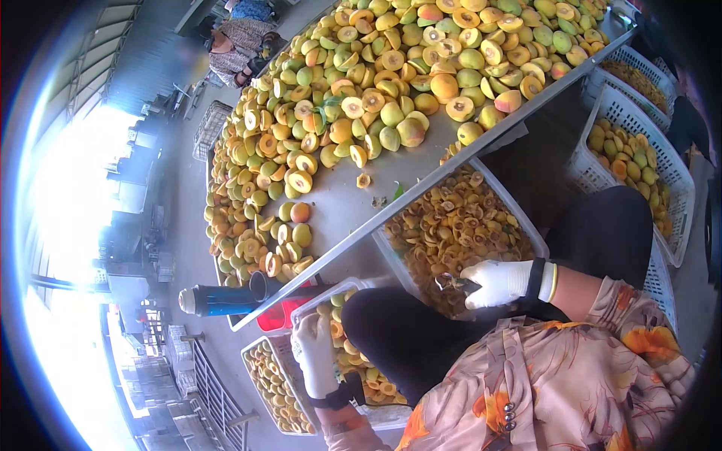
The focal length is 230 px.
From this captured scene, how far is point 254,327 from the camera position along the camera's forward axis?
1378 millimetres

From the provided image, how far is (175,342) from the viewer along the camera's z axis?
2.081 metres

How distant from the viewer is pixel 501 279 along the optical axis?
301 millimetres

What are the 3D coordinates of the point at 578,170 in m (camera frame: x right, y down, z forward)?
(0.627, -0.189, 0.471)

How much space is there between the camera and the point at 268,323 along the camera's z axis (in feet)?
2.997

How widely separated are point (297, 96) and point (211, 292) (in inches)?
24.76

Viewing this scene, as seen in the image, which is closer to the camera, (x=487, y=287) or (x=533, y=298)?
(x=533, y=298)

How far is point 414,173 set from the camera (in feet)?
1.576

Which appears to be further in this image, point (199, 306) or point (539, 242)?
point (199, 306)

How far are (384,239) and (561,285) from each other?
0.508 m

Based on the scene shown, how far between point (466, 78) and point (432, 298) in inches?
21.81

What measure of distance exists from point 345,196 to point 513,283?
1.398ft

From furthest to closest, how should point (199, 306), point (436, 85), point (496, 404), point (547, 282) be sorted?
point (199, 306) > point (436, 85) > point (547, 282) > point (496, 404)

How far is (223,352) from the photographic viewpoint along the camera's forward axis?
1.679 metres

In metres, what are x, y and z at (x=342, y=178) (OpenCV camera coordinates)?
(-0.074, -0.140, 0.578)

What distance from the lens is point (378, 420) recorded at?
0.641 metres

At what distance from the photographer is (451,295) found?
1.871ft

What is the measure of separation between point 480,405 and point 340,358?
27.97 inches

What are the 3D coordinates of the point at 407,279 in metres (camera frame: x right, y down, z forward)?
(0.096, 0.125, 0.616)

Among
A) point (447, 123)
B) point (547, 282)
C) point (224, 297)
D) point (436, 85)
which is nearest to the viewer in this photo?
point (547, 282)

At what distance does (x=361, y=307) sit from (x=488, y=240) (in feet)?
1.138

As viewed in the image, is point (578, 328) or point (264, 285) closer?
point (578, 328)

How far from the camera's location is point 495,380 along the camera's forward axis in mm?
203
